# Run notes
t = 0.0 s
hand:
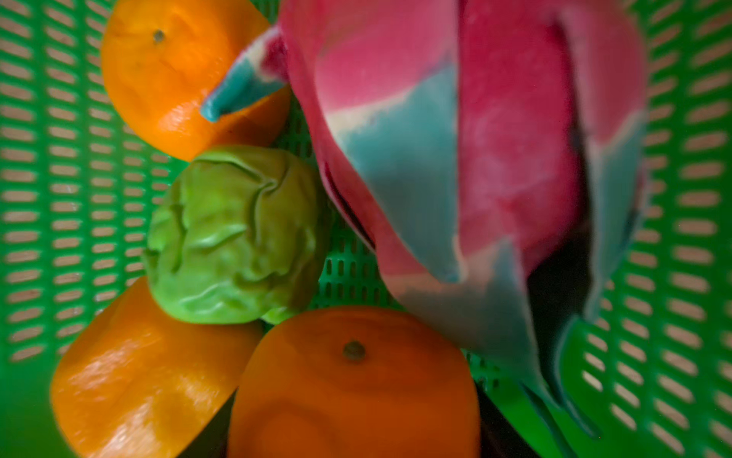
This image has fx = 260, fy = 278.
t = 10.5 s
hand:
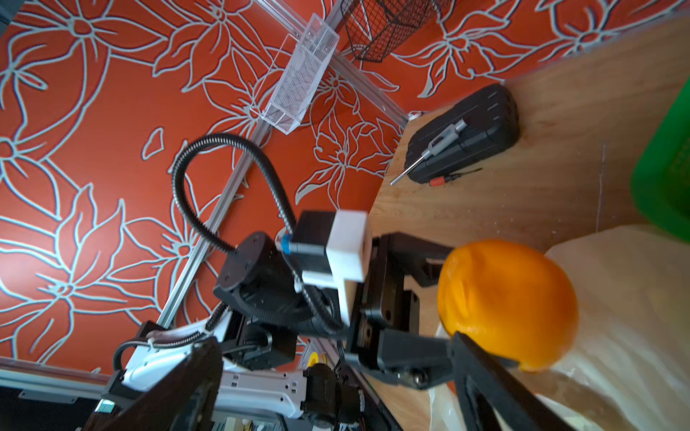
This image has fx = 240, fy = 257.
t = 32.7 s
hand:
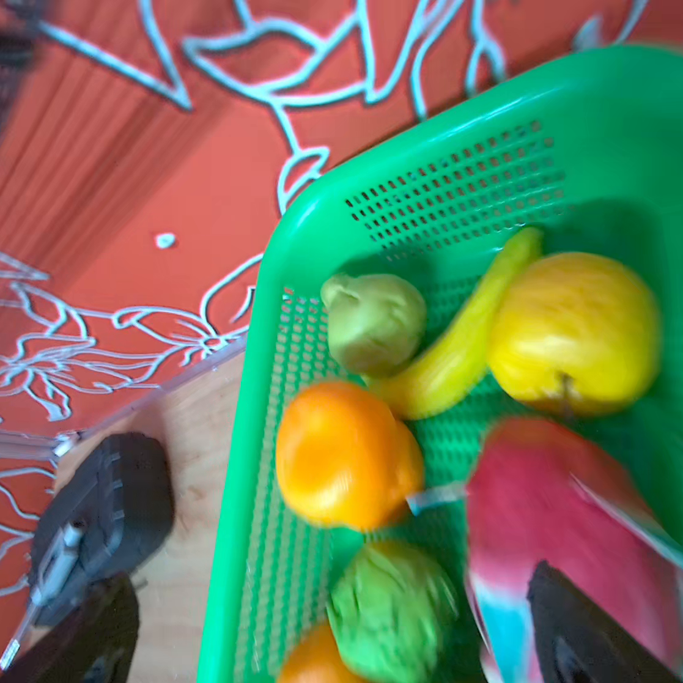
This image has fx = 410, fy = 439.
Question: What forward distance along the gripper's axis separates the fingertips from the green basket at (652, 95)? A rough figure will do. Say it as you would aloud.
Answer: One hundred thirty millimetres.

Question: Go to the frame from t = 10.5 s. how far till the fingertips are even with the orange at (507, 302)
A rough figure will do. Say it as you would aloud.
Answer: Thirty-six millimetres.

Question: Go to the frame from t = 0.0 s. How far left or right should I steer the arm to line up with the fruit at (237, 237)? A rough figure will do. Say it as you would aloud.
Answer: Thirty-six millimetres left.

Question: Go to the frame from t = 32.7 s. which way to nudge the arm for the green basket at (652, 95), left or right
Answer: Right.

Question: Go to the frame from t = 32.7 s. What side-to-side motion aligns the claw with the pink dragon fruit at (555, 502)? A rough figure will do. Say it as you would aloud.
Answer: Eighty-nine millimetres right.

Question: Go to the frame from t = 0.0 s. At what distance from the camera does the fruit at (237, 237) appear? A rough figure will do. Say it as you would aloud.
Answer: Seventy-eight millimetres.

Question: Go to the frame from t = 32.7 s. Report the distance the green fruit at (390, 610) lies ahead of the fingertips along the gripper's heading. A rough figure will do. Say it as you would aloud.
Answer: Seventy-five millimetres.

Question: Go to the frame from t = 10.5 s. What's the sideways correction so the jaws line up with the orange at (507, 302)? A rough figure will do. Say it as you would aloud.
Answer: Ninety-six millimetres right.

